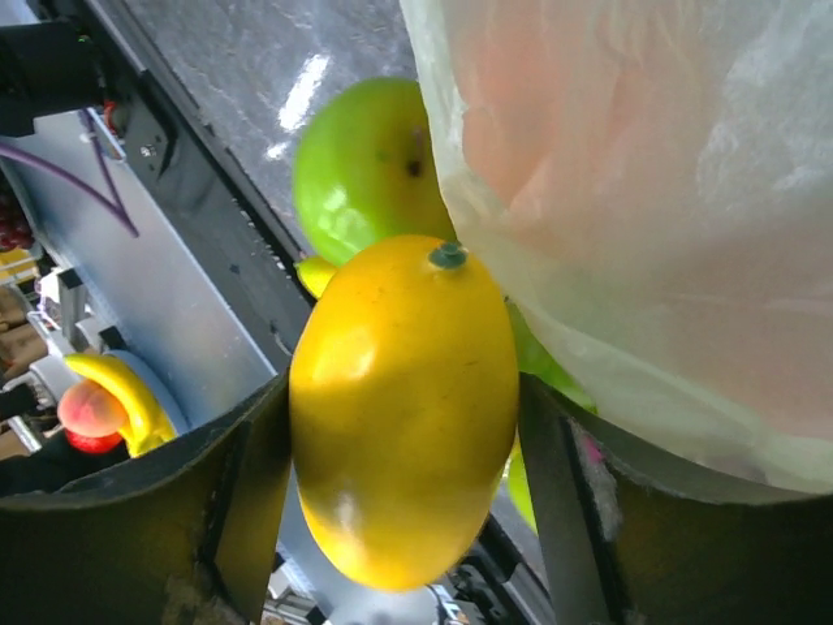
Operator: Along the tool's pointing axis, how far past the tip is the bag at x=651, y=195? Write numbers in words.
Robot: seven centimetres
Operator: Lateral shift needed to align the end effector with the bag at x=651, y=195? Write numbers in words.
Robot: right by nine centimetres
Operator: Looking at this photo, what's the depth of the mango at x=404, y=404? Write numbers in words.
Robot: eleven centimetres
